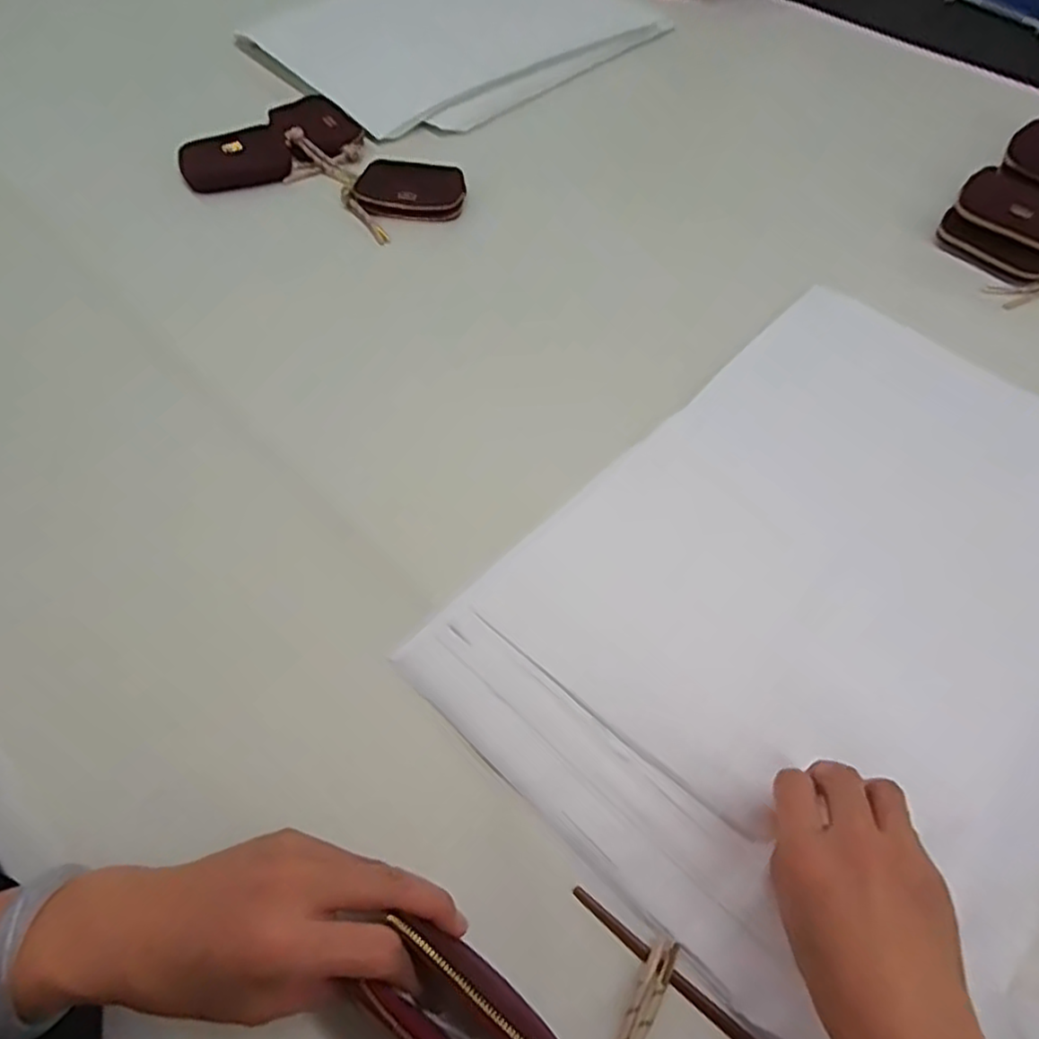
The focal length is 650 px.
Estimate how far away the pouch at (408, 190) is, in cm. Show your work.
Endpoints: (352, 186), (466, 197)
True span ≈ 12.6 cm
Span in the image = √((466 - 352)² + (197 - 186)²) = 115 px
Depth = focal length · true span / span in the image = 650 · 12.6 / 115 = 71.2 cm
